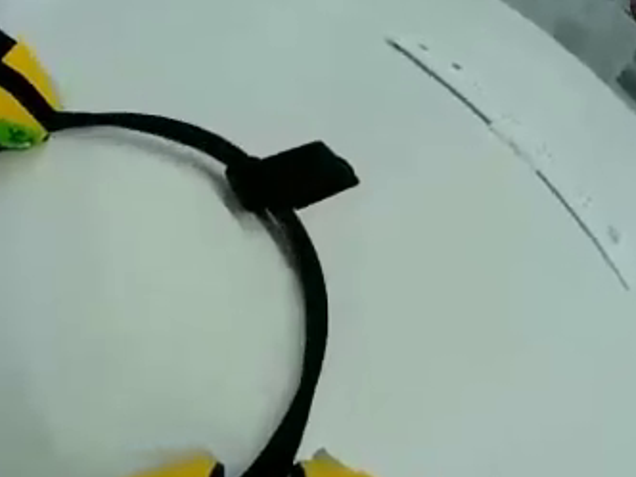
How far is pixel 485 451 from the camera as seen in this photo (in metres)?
0.141

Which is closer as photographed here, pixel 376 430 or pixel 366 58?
pixel 376 430

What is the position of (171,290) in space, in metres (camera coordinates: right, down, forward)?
(-0.055, 0.020, 0.145)

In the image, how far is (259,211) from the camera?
0.177m

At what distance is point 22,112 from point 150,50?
115 mm

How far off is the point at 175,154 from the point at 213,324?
0.299 feet

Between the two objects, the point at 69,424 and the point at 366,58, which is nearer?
the point at 69,424

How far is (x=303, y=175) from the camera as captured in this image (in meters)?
0.197

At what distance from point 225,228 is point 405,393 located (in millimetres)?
100

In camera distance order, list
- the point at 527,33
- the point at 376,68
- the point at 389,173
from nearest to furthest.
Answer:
the point at 389,173
the point at 376,68
the point at 527,33

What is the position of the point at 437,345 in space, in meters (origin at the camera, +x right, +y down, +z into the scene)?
(0.052, 0.045, 0.163)

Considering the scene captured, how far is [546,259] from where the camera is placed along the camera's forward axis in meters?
0.219

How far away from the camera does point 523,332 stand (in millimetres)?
182

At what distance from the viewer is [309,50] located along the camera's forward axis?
0.281 metres

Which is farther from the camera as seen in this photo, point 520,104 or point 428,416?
point 520,104

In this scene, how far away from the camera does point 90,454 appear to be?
10.1cm

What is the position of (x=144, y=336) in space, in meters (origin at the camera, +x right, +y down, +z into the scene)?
(-0.061, 0.035, 0.131)

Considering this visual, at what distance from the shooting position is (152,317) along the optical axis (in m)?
0.136

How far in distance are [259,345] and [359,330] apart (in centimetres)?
4.1

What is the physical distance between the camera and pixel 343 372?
0.476ft

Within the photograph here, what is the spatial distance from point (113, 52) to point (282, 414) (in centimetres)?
24.7

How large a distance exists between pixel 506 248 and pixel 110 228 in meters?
0.204

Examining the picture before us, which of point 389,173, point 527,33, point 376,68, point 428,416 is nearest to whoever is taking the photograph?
point 428,416
